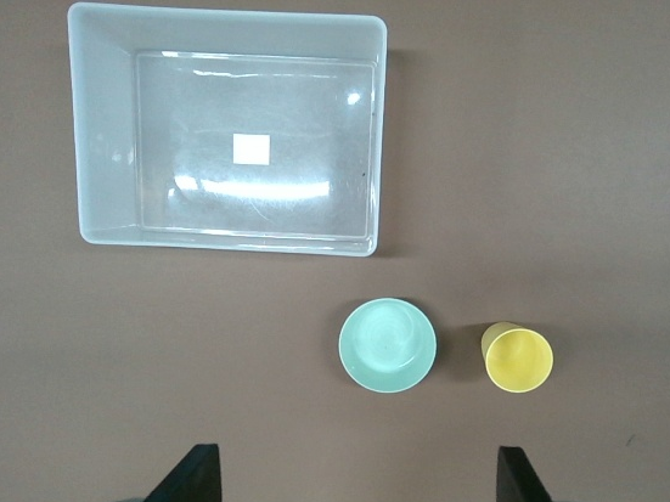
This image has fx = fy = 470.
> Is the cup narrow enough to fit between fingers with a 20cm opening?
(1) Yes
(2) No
1
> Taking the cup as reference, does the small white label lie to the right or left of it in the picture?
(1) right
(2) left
2
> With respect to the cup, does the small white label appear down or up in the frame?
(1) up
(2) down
1
